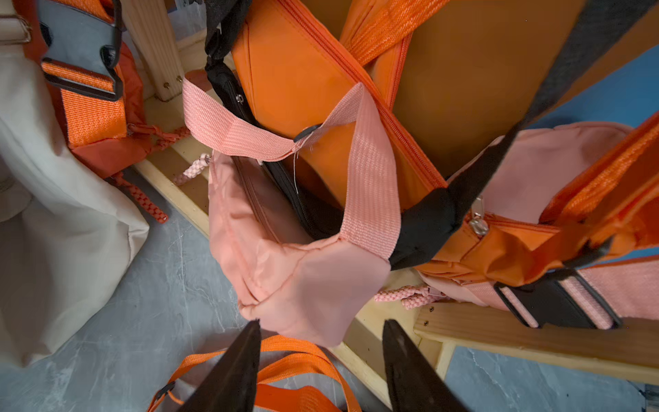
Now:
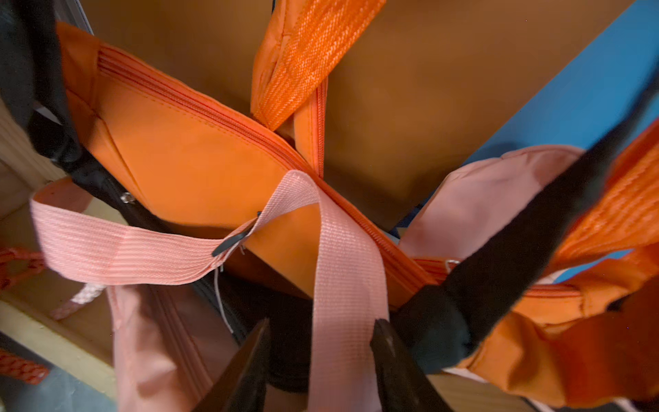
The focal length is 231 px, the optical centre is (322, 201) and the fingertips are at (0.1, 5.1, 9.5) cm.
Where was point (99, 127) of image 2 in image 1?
[243, 32]
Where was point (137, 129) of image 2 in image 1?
[267, 40]
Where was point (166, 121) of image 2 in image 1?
[288, 38]
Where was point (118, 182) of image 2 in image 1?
[238, 83]
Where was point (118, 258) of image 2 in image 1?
[229, 136]
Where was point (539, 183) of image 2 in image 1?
[584, 156]
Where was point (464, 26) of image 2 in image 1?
out of view
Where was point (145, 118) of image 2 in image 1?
[275, 31]
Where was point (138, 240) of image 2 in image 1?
[242, 127]
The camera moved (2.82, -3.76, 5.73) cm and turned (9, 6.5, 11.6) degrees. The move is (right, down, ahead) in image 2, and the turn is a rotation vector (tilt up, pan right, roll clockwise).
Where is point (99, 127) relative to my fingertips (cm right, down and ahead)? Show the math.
Match in image 1: (243, 32)
Lens distortion: small
Without the rotation = (243, 32) rotated by (-9, -6.5, -11.6) degrees = (193, 96)
Parallax in x = 193 - 99 = 94 px
Pixels from centre = 193 - 322 = -129 px
Depth = (focal length * move right - pixels from centre * move ahead) / parallax = (231 * 2.82 - (-129) * 5.73) / 94 = (651.42 - (-739.17)) / 94 = 1390.59 / 94 = 14.8 cm
Right of the camera ≈ -14.3 cm
Down from the camera ≈ -4.4 cm
Offset = (right, down, depth) - fingertips = (-14.3, -4.4, 14.8) - (0.1, 5.1, 9.5) = (-14.4, -9.5, 5.3) cm
Between the fingers? no
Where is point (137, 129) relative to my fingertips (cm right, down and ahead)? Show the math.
Match in image 1: (267, 40)
Lens distortion: small
Without the rotation = (267, 40) rotated by (-9, -6.5, -11.6) degrees = (218, 99)
Parallax in x = 218 - 137 = 81 px
Pixels from centre = 218 - 322 = -104 px
Depth = (focal length * move right - pixels from centre * move ahead) / parallax = (231 * 2.82 - (-104) * 5.73) / 81 = (651.42 - (-595.92)) / 81 = 1247.34 / 81 = 15.4 cm
Right of the camera ≈ -12.3 cm
Down from the camera ≈ -4.4 cm
Offset = (right, down, depth) - fingertips = (-12.3, -4.4, 15.4) - (0.1, 5.1, 9.5) = (-12.4, -9.5, 5.9) cm
Between the fingers? no
